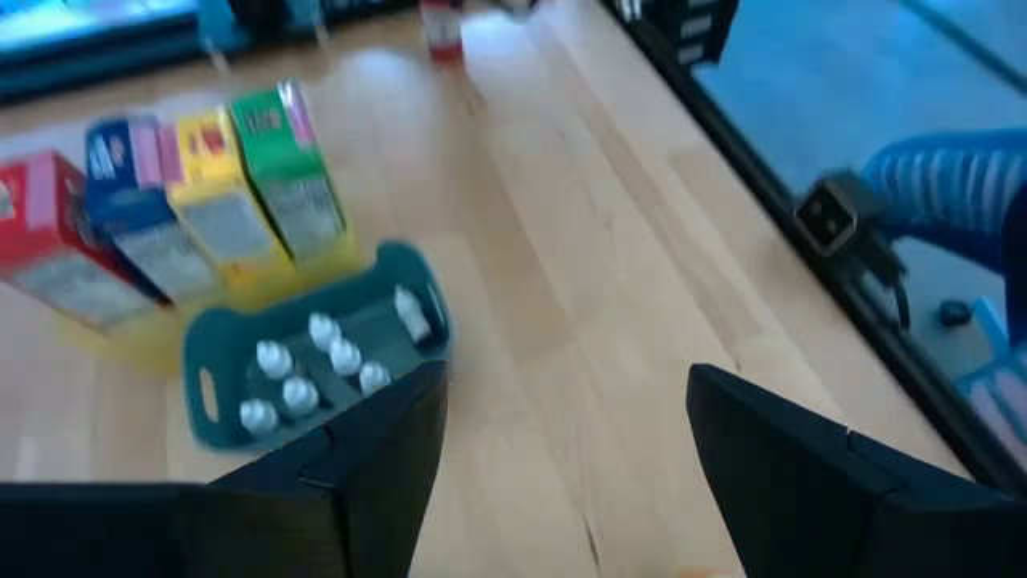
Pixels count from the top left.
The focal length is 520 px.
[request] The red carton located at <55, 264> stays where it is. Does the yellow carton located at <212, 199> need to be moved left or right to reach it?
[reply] left
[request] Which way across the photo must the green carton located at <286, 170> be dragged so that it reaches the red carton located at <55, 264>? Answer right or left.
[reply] left
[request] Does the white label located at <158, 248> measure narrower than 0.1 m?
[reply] Yes
